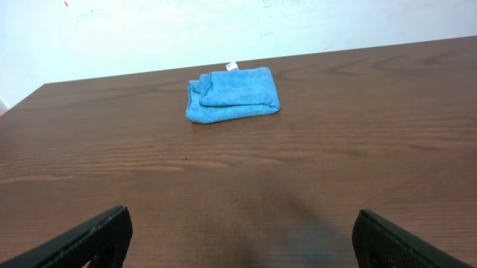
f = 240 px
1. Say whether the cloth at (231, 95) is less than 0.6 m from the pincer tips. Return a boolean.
True
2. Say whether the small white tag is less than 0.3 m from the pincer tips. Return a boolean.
False
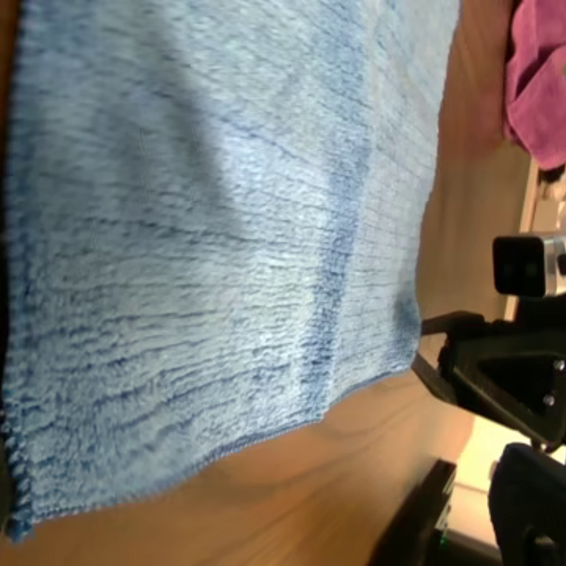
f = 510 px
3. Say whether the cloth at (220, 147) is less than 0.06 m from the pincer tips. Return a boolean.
False
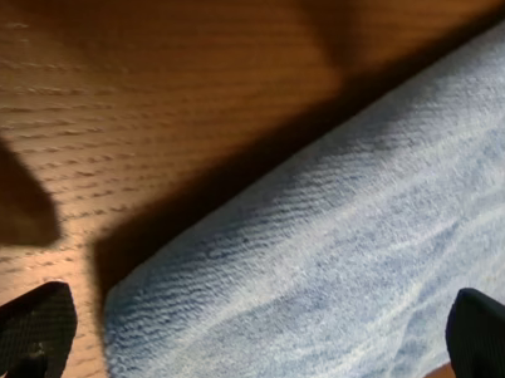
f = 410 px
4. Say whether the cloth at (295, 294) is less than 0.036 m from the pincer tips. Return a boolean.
False
